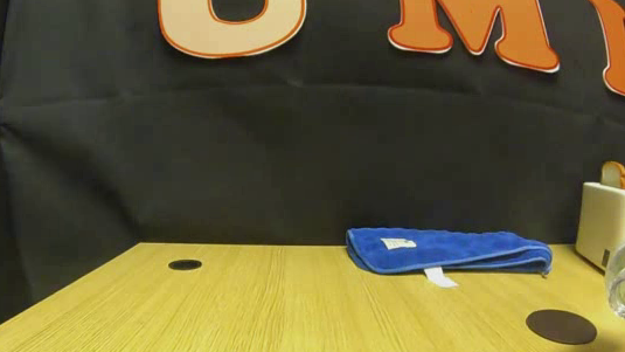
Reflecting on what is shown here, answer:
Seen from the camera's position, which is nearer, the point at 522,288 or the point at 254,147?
the point at 522,288

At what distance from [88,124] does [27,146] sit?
13.8cm

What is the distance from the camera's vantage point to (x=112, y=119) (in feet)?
2.08

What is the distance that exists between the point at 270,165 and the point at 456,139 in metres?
0.36

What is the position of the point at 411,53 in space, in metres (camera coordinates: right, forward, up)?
(0.197, 0.656, 0.261)

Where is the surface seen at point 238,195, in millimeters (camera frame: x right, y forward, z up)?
(-139, 699, -42)

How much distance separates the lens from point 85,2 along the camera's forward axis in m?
0.59

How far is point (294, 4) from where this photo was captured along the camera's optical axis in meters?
0.65

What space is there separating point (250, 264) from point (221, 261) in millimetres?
56

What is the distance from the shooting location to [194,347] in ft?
1.01

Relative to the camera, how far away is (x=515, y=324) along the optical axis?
37.4cm

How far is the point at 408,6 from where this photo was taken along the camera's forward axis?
2.098 ft

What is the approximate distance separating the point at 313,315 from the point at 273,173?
13.68 inches

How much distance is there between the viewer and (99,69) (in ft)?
2.02

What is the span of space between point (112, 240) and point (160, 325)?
402 mm

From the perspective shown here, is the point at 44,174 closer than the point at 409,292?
No

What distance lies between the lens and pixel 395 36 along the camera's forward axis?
65.3 centimetres

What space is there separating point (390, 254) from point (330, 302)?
0.668 feet

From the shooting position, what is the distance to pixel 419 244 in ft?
2.13

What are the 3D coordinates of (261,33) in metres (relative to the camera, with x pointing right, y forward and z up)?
(-0.078, 0.656, 0.306)
